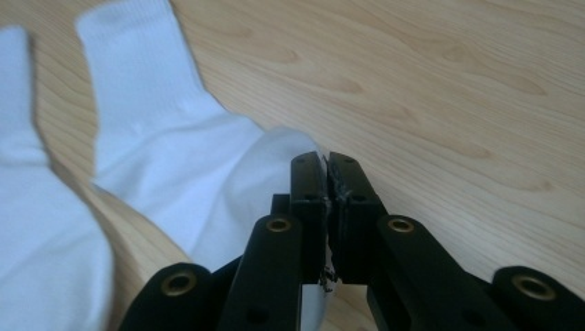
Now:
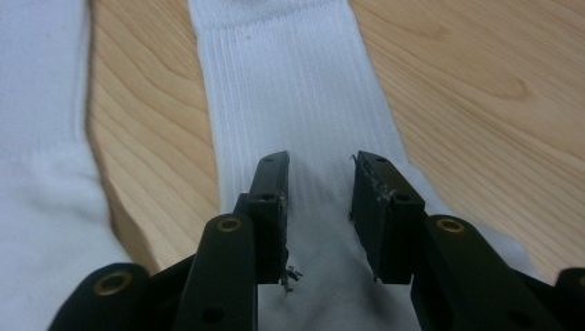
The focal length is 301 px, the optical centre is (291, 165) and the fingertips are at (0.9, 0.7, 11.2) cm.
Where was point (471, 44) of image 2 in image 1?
[266, 36]
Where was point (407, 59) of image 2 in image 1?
[228, 51]
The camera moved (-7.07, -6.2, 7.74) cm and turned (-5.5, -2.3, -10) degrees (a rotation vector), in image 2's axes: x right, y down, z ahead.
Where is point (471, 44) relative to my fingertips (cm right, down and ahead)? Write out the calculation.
In image 1: (266, 36)
Lens distortion: small
With the camera's turn undone = (266, 36) rotated by (5.5, 2.3, 10) degrees = (304, -1)
Shift in x = 304 - 471 = -167 px
Pixels from centre = 304 - 291 = 13 px
Depth = (focal length * move right - pixels from centre * move ahead) / shift = (301 * (-7.07) - 13 * 7.74) / (-167) = (-2128.07 - 100.62) / (-167) = -2228.69 / (-167) = 13.3 cm
Right of the camera = (x - centre x) * depth / focal length = (471 - 291) * 13.3 / 301 = 8.0 cm
Down from the camera = (y - centre y) * depth / focal length = (44 - 165) * 13.3 / 301 = -5.3 cm
From the fingertips = (right, down, depth) - fingertips = (8.0, -5.3, 13.3) - (0.9, 0.7, 11.2) = (7.1, -6.0, 2.1) cm
Between the fingers? no
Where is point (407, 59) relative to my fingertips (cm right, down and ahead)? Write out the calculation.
In image 1: (228, 51)
Lens distortion: small
With the camera's turn undone = (228, 51) rotated by (5.5, 2.3, 10) degrees = (262, 9)
Shift in x = 262 - 407 = -145 px
Pixels from centre = 262 - 291 = -29 px
Depth = (focal length * move right - pixels from centre * move ahead) / shift = (301 * (-7.07) - (-29) * 7.74) / (-145) = (-2128.07 - (-224.46)) / (-145) = -1903.61 / (-145) = 13.1 cm
Right of the camera = (x - centre x) * depth / focal length = (407 - 291) * 13.1 / 301 = 5.0 cm
Down from the camera = (y - centre y) * depth / focal length = (59 - 165) * 13.1 / 301 = -4.6 cm
From the fingertips = (right, down, depth) - fingertips = (5.0, -4.6, 13.1) - (0.9, 0.7, 11.2) = (4.1, -5.3, 1.9) cm
Between the fingers? no
